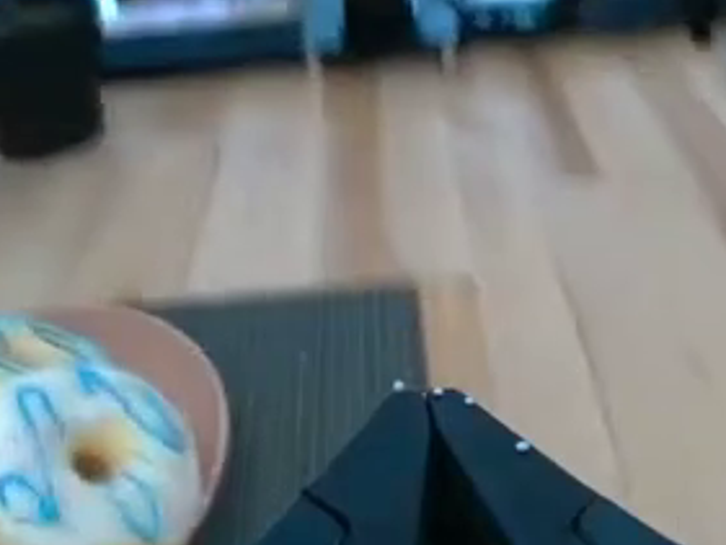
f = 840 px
(1) Find the depth of pixel (x=117, y=200).
Solution: 0.540 m
(2) Find the depth of the pink plate at (x=179, y=373).
Solution: 0.370 m
(3) Find the depth of pixel (x=497, y=404).
Solution: 0.363 m
(4) Find the depth of pixel (x=530, y=349).
Solution: 0.388 m
(5) Find the depth of pixel (x=688, y=404).
Solution: 0.352 m
(6) Find the depth of pixel (x=706, y=78).
Solution: 0.589 m
(7) Which is the more faraway one, pixel (x=202, y=427) or pixel (x=179, y=507)?
Solution: Pixel (x=202, y=427)
(8) What's the as-the-crow-flies distance from pixel (x=497, y=404) to the pink plate at (x=179, y=373)?
Solution: 0.140 m
